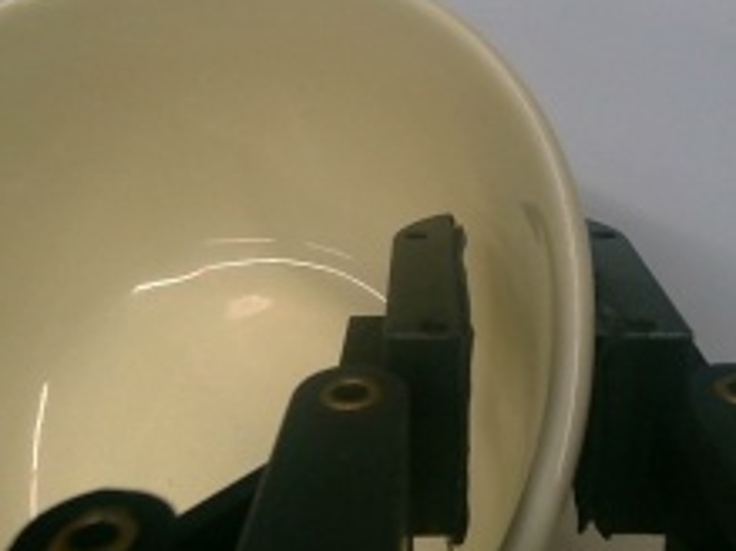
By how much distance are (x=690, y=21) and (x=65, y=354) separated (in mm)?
170

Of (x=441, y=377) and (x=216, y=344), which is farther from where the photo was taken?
(x=216, y=344)

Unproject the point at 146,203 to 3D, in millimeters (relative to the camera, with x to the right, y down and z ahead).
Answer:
(-49, -16, 167)

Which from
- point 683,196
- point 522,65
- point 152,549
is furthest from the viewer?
point 522,65

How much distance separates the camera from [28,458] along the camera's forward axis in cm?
15.2

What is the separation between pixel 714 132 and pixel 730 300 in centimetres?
4.4

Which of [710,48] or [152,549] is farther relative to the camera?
[710,48]

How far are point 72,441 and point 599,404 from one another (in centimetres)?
11.5

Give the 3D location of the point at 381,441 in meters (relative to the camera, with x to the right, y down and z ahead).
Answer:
(0.001, 0.014, 0.063)

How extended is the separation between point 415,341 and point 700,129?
4.79 inches

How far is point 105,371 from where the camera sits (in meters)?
0.16

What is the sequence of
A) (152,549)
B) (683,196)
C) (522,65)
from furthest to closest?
(522,65)
(683,196)
(152,549)

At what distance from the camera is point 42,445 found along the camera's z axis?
15.4 centimetres

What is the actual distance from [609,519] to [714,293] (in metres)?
0.08

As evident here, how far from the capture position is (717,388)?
0.07m

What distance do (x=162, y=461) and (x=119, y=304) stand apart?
0.148 ft

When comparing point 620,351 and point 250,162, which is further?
point 250,162

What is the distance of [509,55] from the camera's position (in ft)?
0.61

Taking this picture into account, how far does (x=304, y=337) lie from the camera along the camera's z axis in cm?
15.2

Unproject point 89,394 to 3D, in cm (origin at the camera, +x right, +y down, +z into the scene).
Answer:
(-5.7, 2.4, 15.9)

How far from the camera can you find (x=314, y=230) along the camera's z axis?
163 mm

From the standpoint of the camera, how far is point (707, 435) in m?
0.06

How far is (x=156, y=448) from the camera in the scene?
5.62 inches
